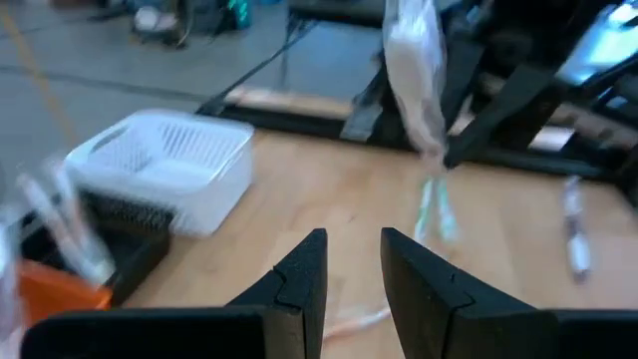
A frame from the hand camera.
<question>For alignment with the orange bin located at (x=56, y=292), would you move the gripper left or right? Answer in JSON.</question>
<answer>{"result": "left"}</answer>
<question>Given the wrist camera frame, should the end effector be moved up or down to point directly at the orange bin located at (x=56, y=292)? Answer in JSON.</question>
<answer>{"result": "down"}</answer>
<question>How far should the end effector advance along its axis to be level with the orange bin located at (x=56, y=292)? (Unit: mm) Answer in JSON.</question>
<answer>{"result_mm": 131}</answer>
